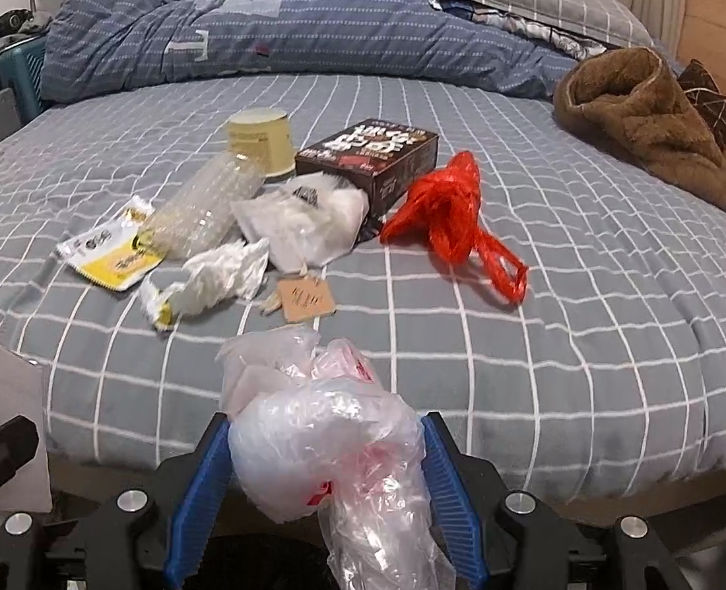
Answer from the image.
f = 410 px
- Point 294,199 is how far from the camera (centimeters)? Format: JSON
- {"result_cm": 32.6}
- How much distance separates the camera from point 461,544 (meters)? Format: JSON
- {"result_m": 0.070}
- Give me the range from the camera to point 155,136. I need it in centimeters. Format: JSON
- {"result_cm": 57.4}
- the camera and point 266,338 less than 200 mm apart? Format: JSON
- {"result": true}
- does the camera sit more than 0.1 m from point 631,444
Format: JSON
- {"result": true}
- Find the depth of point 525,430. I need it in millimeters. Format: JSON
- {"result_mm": 234}
